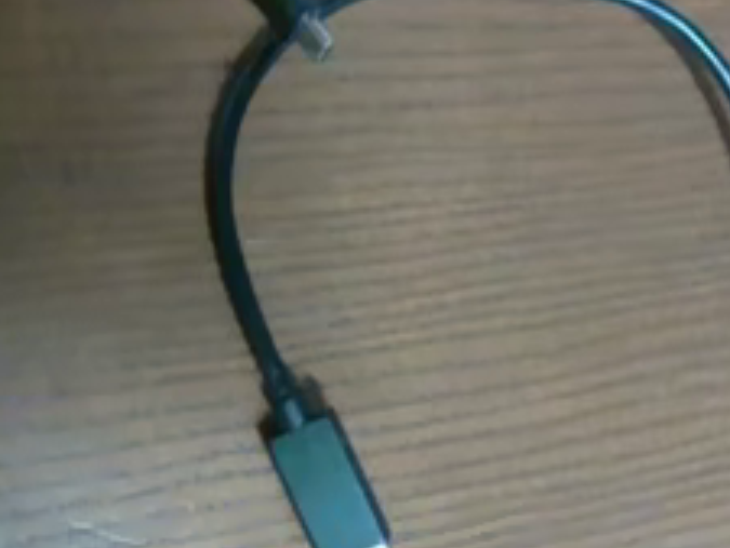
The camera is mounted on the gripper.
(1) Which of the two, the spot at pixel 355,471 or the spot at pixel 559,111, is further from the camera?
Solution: the spot at pixel 559,111
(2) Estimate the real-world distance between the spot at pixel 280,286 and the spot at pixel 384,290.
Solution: 0.9 inches
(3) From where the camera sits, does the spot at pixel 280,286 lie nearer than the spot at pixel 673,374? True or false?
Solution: true
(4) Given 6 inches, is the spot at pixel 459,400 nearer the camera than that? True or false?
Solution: false
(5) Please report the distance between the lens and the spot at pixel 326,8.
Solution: 8.6 inches
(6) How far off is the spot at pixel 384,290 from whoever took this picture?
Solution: 8.6 inches
